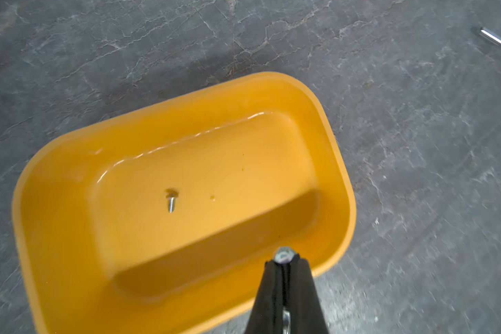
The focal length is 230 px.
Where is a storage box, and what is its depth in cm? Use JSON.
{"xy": [40, 174], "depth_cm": 17.3}
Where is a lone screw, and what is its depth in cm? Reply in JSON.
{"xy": [171, 201], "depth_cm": 23.2}
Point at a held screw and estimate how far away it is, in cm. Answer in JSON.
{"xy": [283, 255], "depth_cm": 9.2}
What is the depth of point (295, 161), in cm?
25.6
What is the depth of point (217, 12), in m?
0.274
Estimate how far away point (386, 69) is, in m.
0.291
